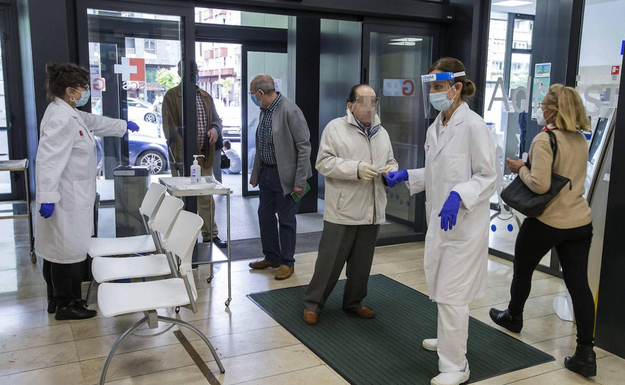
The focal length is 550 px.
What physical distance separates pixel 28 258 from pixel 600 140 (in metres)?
4.82

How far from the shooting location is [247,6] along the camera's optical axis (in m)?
4.59

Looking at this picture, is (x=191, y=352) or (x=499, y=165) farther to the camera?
(x=499, y=165)

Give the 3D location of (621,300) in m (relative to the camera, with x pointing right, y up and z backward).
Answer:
(1.75, -0.61, -3.09)

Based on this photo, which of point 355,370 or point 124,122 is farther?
point 124,122

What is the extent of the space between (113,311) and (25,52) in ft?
14.9

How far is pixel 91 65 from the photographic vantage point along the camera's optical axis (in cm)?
416

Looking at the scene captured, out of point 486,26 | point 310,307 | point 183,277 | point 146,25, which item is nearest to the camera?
point 183,277

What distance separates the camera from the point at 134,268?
3.13 m

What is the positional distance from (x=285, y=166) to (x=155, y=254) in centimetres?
120

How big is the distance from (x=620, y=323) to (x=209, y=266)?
3085mm

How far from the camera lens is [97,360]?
9.75ft

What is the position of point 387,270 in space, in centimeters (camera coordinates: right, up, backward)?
(65, -68, -471)

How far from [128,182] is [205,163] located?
1.06 m

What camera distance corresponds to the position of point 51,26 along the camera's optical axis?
388cm

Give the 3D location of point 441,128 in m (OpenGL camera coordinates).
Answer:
(0.66, 0.33, -2.79)

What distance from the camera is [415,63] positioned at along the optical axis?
5.45 meters

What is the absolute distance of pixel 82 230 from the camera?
3455 millimetres

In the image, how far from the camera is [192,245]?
2650 mm

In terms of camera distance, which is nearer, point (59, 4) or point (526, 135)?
point (59, 4)

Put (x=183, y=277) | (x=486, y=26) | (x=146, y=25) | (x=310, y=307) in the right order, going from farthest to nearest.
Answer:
(x=486, y=26)
(x=146, y=25)
(x=310, y=307)
(x=183, y=277)

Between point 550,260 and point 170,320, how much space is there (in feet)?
10.9

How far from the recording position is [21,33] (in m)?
6.24
